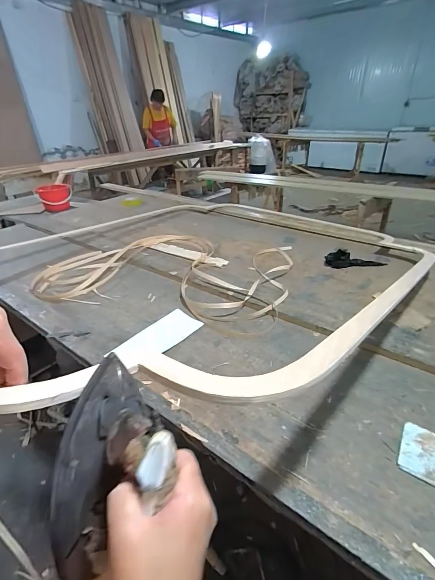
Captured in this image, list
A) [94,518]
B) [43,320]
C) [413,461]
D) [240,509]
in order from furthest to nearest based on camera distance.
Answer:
[240,509], [43,320], [413,461], [94,518]

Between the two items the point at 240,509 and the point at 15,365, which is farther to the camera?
the point at 240,509

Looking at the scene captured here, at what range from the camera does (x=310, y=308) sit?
835 mm

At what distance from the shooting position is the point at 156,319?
2.721 feet

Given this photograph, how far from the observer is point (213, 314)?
0.851 meters

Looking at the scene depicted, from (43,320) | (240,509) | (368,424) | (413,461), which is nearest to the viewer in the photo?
(413,461)

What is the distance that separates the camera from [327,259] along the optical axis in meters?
1.106

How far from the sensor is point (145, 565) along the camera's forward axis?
0.200 metres

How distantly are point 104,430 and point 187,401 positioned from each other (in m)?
0.339

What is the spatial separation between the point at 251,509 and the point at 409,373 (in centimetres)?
90.6

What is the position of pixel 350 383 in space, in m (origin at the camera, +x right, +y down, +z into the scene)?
(0.265, 0.187, 0.618)

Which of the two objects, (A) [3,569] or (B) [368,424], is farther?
(A) [3,569]

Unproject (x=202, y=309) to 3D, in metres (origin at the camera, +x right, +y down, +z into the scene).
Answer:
(-0.042, 0.053, 0.856)

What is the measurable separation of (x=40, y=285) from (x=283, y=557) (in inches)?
48.25

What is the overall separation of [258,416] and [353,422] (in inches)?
6.45

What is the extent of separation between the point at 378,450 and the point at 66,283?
0.972 metres

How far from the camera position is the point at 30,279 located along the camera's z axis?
42.96 inches

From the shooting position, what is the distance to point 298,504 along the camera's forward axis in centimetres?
41.5

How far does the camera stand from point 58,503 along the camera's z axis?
0.268 meters

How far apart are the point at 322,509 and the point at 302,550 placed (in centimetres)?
90.0

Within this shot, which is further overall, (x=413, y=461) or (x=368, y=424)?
(x=368, y=424)

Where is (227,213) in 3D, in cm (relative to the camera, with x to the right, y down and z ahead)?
(5.5, -42.3, 172.0)

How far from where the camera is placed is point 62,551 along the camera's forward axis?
267 millimetres
